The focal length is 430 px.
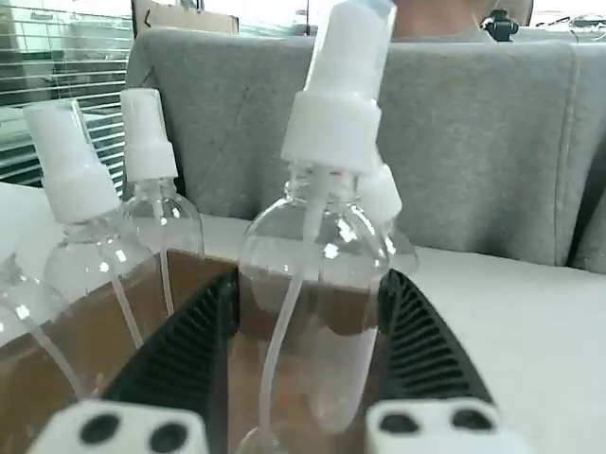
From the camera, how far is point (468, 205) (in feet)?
1.342

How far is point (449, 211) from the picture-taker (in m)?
0.416

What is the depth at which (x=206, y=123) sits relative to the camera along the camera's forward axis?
18.09 inches

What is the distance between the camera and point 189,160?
1.610ft

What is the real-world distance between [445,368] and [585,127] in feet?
1.174

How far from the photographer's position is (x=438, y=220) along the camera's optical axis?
1.390 ft

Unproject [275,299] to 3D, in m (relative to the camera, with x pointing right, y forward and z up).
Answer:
(-0.011, 0.126, -0.021)

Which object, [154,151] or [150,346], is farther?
[154,151]

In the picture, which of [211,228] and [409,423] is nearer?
[409,423]

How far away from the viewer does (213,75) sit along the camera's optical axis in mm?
428

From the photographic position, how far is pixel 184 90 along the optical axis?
1.481 feet

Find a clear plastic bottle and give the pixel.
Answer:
(314,236)

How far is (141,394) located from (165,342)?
0.053 feet

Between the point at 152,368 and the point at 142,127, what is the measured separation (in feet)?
0.452

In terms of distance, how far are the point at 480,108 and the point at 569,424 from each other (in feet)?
0.810

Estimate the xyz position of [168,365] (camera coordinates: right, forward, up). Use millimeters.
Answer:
(-32, 95, -31)

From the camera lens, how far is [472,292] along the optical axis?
0.397 meters

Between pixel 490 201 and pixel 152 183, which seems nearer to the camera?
pixel 152 183
